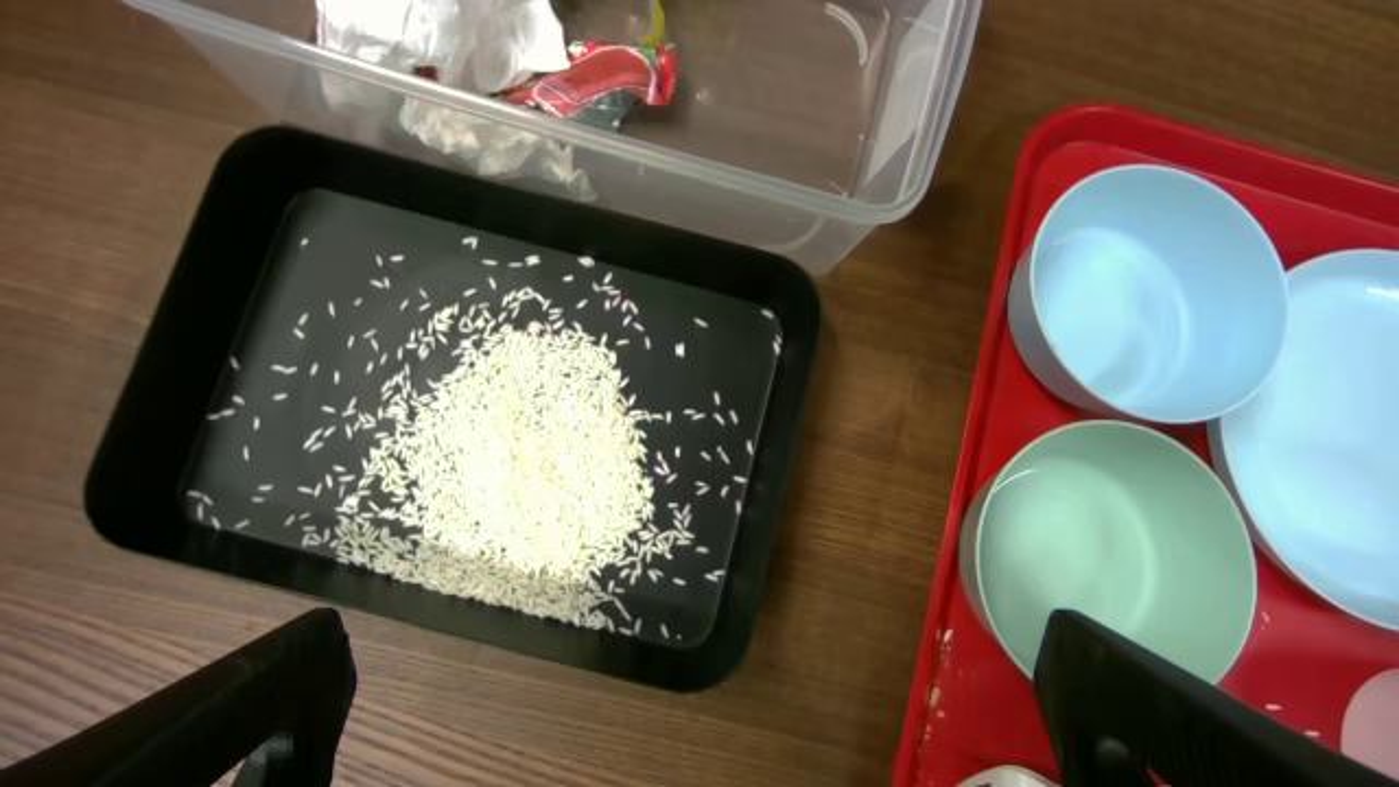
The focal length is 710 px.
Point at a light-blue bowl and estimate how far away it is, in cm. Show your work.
Pixel: (1303, 447)
Endpoints: (1303, 265), (1303, 582)
Size in pixels = 582 - 265 = 317 px
Actual size ≈ 15.9 cm
Distance from the camera = focal length × actual size / size in pixels = 710 × 15.9 / 317 = 35.6 cm
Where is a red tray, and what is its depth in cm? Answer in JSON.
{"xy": [1327, 210], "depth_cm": 38.1}
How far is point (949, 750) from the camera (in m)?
0.317
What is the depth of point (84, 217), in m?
0.338
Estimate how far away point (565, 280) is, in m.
0.344
